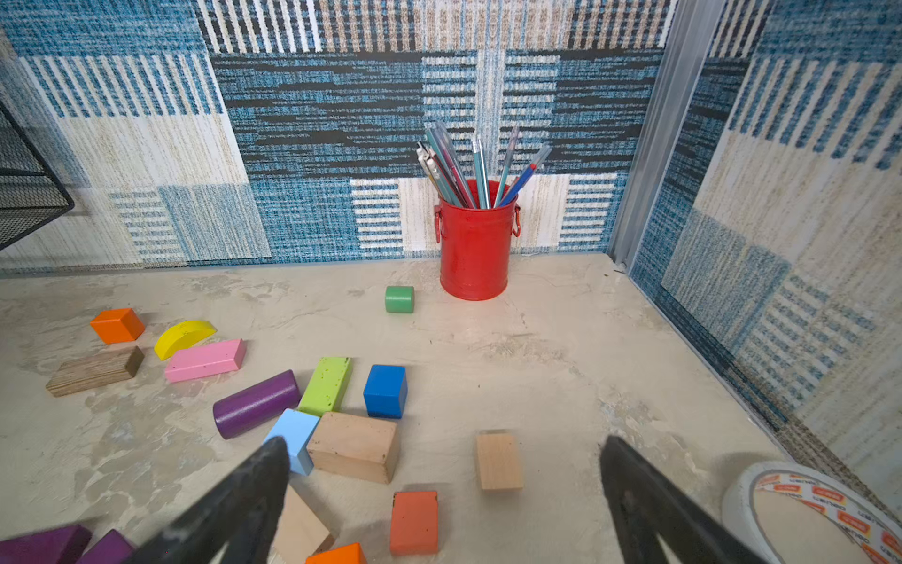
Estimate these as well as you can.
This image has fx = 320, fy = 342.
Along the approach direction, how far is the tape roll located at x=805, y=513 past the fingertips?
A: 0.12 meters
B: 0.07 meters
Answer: B
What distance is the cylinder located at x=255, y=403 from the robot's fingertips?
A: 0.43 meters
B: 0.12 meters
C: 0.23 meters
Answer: C
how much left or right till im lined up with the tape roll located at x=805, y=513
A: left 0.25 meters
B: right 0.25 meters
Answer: B
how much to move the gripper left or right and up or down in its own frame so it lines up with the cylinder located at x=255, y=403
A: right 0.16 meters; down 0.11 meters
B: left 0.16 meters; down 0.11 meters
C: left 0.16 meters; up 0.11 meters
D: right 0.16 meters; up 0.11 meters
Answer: B
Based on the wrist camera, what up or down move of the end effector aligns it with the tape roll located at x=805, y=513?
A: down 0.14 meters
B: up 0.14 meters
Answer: A
